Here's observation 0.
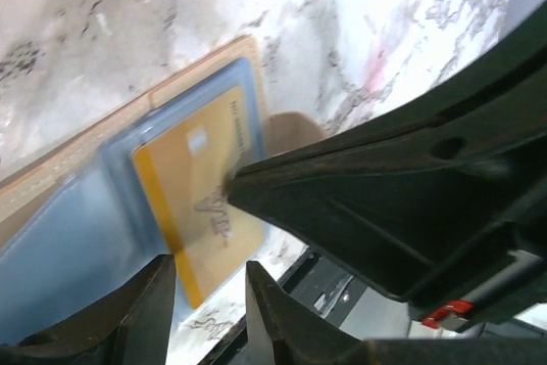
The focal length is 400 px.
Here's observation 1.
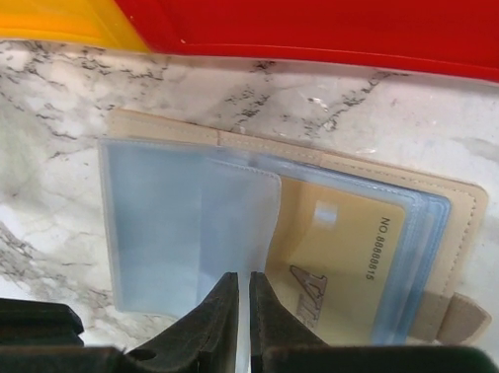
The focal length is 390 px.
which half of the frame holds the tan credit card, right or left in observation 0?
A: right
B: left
B: left
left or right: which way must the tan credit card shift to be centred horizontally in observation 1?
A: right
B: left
B: left
